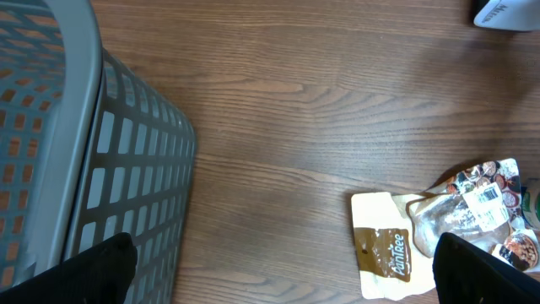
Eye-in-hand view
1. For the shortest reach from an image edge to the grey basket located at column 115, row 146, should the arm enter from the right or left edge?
Left.
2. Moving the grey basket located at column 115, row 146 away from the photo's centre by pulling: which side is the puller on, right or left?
Left.
